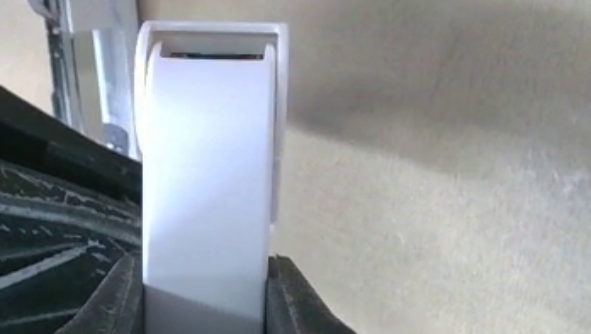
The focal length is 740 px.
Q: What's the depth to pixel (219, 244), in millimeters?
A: Pixel (219, 244) sits about 125 millimeters away.
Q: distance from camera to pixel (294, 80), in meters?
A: Maybe 0.224 meters.
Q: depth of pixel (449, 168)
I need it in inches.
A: Estimated at 7.6 inches.
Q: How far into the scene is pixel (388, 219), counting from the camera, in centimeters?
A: 21.1 centimeters or so.
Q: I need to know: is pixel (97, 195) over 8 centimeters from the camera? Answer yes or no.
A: Yes
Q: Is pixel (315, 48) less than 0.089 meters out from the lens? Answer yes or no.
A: No
